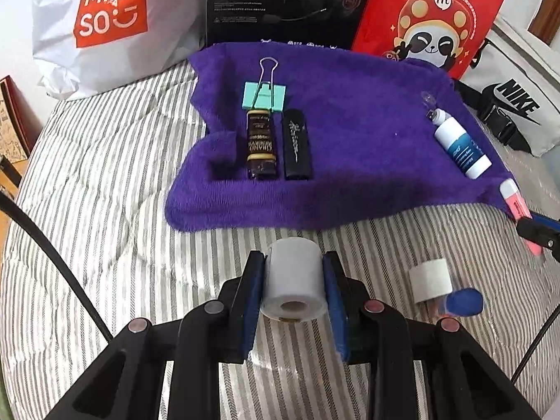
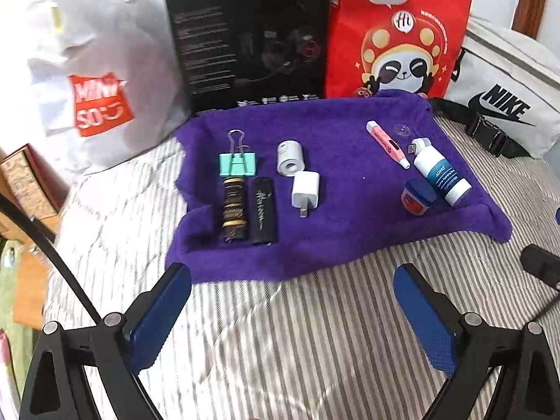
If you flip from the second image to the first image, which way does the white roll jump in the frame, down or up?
down
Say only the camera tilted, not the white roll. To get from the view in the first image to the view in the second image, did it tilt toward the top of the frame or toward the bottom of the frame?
toward the bottom of the frame
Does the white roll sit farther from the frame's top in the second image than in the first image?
no
